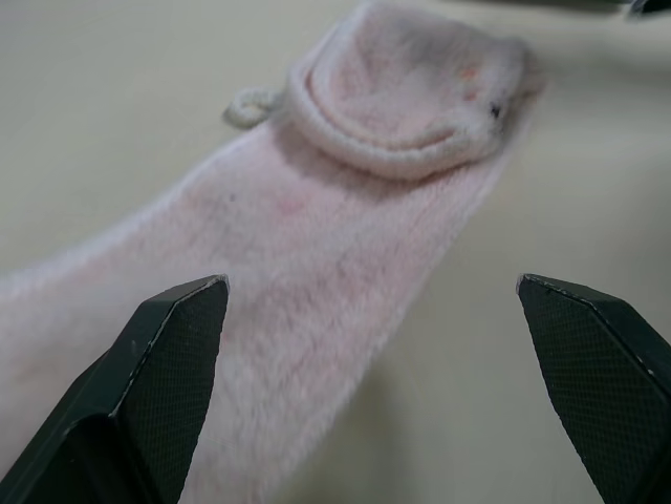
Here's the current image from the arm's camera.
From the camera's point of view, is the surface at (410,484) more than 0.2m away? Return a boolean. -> False
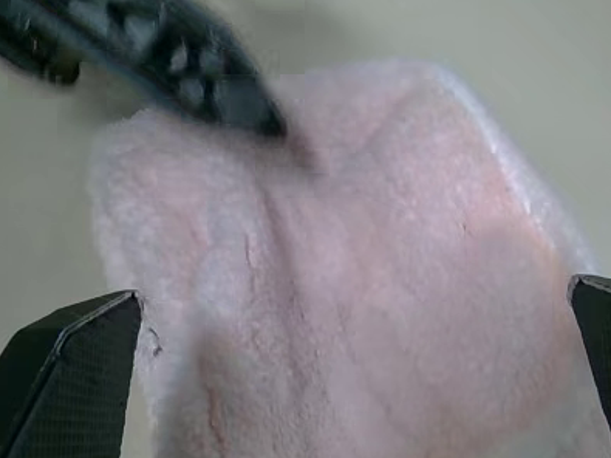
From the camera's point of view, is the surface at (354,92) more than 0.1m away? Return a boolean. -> True
